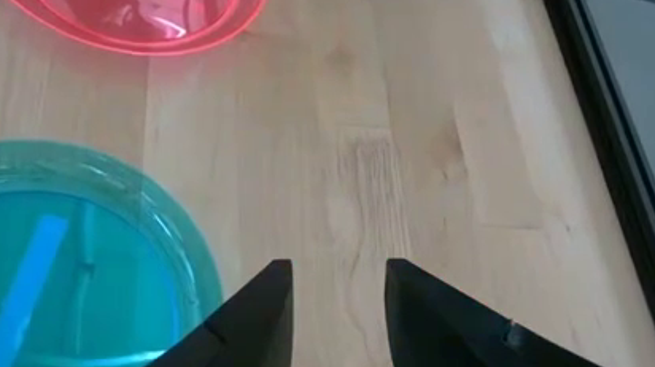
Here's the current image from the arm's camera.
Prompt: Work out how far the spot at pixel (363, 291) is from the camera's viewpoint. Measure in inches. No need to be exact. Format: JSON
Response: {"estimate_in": 10}

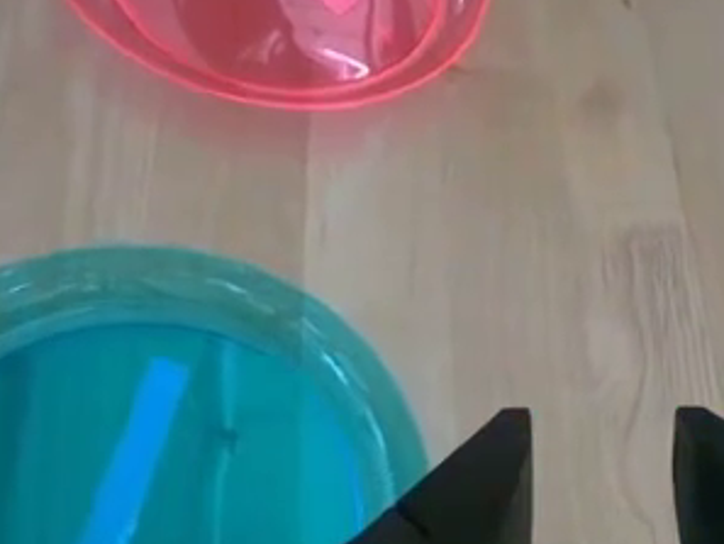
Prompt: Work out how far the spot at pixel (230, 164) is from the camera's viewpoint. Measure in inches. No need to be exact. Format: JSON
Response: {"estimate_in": 11}

